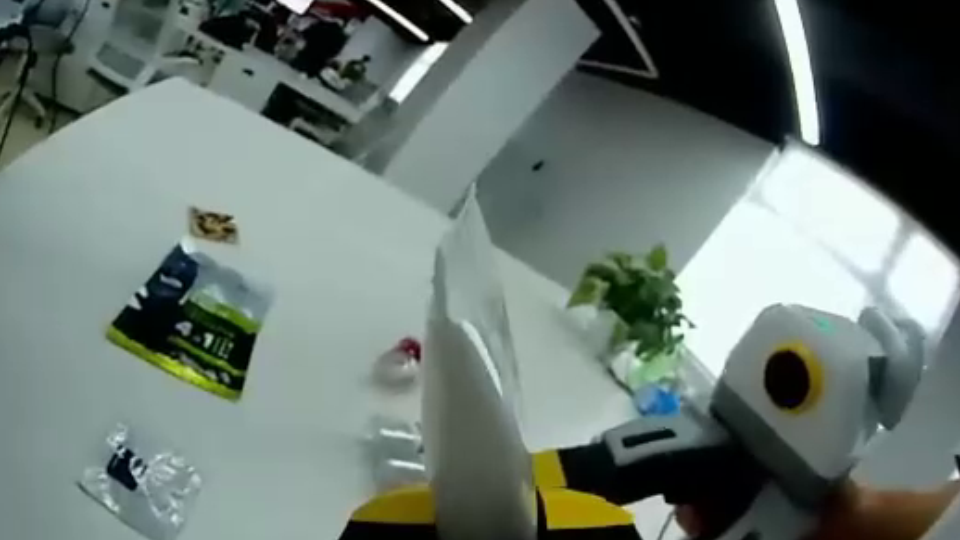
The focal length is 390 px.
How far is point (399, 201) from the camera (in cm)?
104.5
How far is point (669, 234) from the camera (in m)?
2.501
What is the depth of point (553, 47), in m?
2.597
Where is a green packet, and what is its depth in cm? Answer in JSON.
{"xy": [193, 320], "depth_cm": 24.6}
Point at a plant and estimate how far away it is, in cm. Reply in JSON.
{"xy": [632, 286], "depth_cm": 108.3}
